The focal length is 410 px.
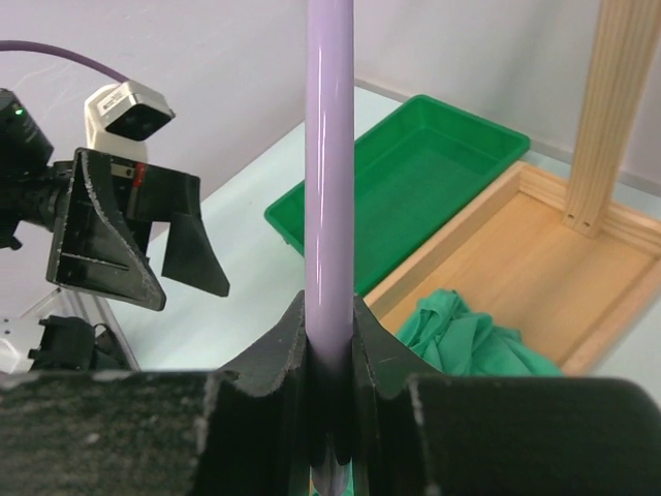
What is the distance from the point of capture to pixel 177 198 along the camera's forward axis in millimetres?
380

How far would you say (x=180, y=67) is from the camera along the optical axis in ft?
2.544

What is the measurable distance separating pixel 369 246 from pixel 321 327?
55.6cm

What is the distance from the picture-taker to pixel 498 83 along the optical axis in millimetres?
671

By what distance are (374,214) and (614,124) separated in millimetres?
363

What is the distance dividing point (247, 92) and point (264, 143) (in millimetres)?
129

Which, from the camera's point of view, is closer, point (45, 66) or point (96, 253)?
point (96, 253)

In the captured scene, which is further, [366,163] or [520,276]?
[366,163]

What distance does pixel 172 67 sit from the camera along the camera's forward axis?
767mm

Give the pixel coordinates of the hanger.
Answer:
(328, 186)

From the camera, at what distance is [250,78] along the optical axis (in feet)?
2.877

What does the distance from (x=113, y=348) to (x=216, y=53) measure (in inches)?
23.34

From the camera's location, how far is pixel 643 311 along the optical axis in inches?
18.36

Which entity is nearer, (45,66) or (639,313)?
(639,313)

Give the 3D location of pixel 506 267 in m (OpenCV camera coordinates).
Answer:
(0.236, 0.023, 0.554)

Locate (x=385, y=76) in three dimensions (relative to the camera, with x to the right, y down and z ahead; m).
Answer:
(0.113, -0.387, 0.897)

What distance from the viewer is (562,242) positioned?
0.550 meters

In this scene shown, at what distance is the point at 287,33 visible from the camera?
881 mm
